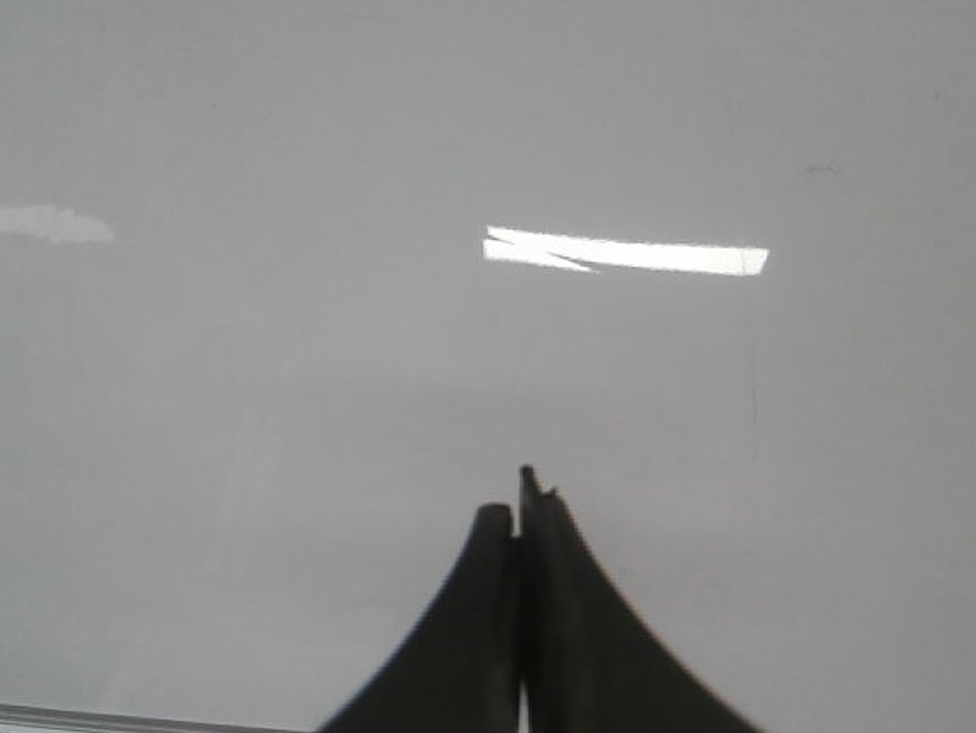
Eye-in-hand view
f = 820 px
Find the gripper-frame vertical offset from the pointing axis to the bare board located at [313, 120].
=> Up 3.6 centimeters.
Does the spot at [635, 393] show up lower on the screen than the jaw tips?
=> No.
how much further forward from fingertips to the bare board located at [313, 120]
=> 24.3 centimeters.
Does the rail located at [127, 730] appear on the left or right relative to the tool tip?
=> Left.
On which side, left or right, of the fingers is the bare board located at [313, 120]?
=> Left.
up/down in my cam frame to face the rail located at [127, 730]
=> Down.
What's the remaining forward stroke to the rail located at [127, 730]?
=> 16.1 centimeters.
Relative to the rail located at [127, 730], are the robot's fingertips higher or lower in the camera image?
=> Higher.
